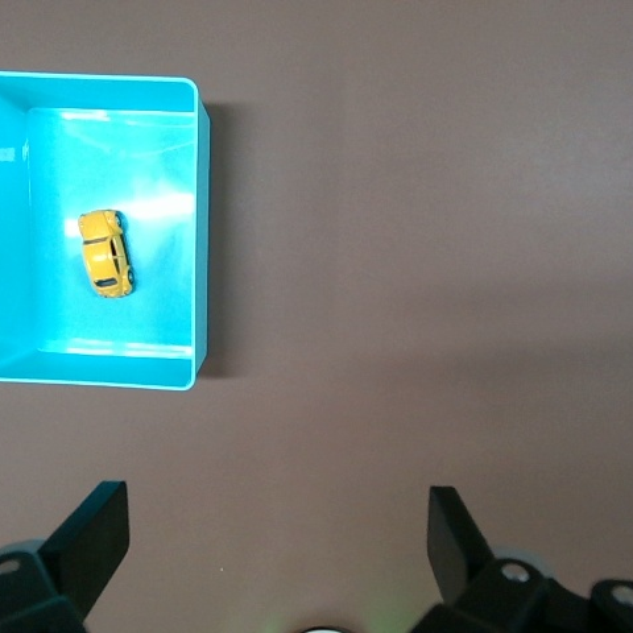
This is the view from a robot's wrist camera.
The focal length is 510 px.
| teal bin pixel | column 87, row 371 |
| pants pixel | no pants in view |
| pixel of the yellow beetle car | column 106, row 255 |
